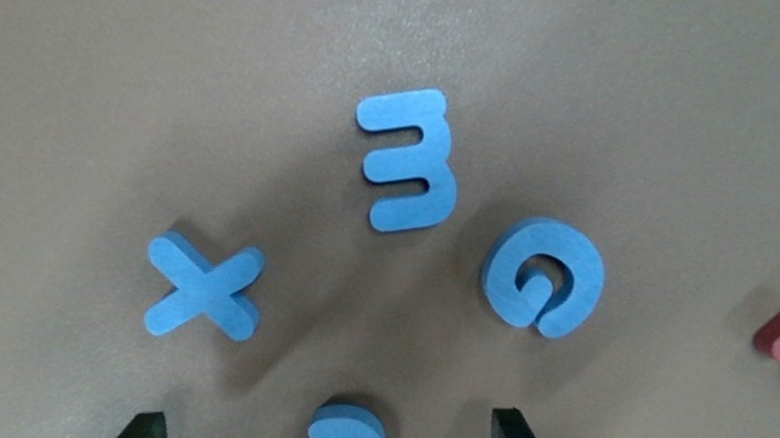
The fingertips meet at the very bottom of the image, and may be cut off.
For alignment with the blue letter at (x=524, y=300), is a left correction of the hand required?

No.

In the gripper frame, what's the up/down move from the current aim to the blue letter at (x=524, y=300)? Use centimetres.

3.8 up

